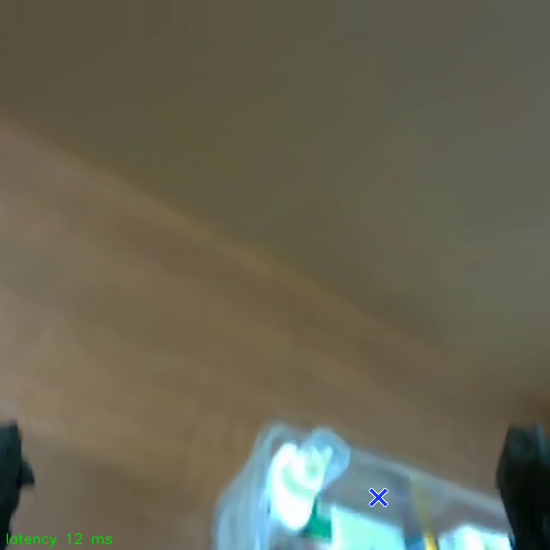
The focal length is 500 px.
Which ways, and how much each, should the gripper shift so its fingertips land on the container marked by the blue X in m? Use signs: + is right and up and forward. +0.098, -0.282, +0.225
